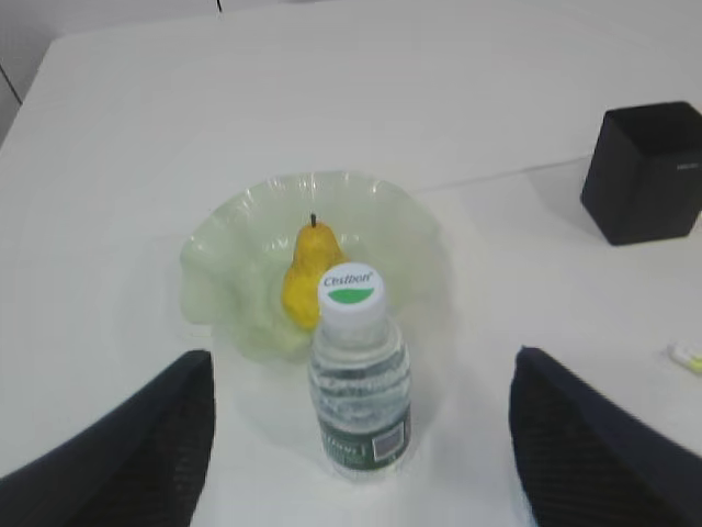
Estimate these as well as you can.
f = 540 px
How much deeper does point 30,175 sit in the image than the bottle at 359,384? About 0.38m
Is point 290,482 nearer the camera than point 578,38, or is it the reverse? Point 290,482
Relative to the camera, is point 210,405 farther off than point 307,57? Reply YES or NO. NO
